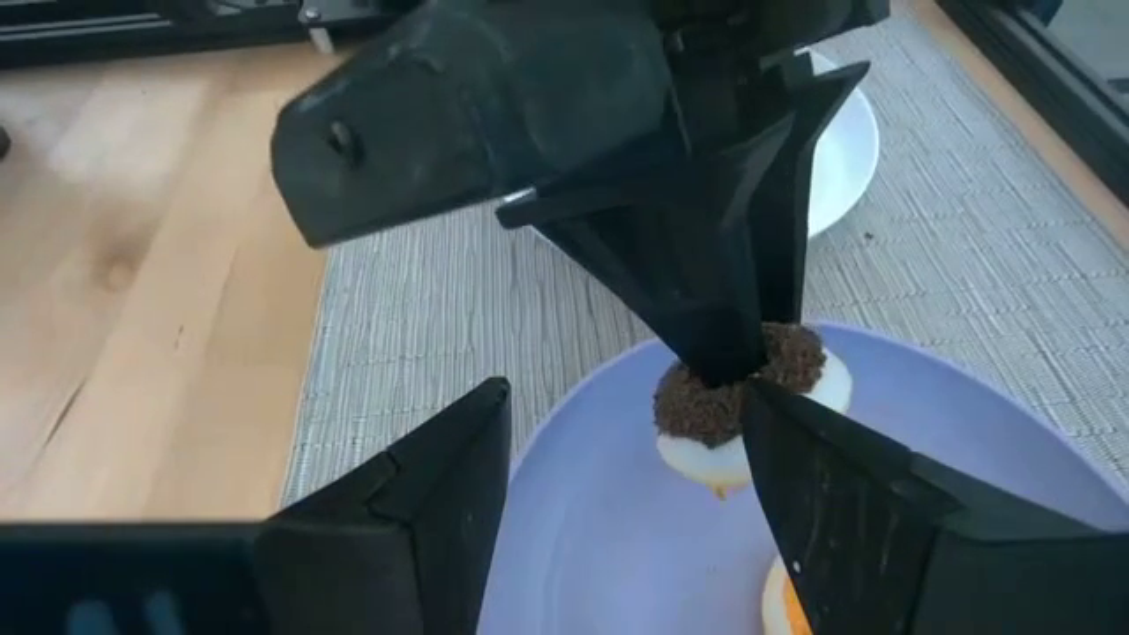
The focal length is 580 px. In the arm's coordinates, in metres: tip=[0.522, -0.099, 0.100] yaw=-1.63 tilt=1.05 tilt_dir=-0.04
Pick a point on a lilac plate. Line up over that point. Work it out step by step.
Lilac plate: pixel (628, 556)
Spot straight below the gripper: (618, 415)
Gap right in the image ≈ 0.007 m
Gap up in the image ≈ 0.004 m
Image right, in the arm's axes = (cos(yaw), sin(yaw)) = (cos(-1.63), sin(-1.63)) = (-0.059, -0.998)
Image up, in the arm's axes = (-sin(yaw), cos(yaw)) = (0.998, -0.059)
Move = gap right × image right + gap up × image up = 0.007 × (-0.059, -0.998) + 0.004 × (0.998, -0.059) = (0.004, -0.007) m
Target = tip + move = (0.522, -0.099) + (0.004, -0.007) = (0.526, -0.106) m
Distance to move = √(0.004² + (-0.007)²) = 0.008 m
Lined up to begin with (within 0.02 m)? 0.008 < 0.02, so yes
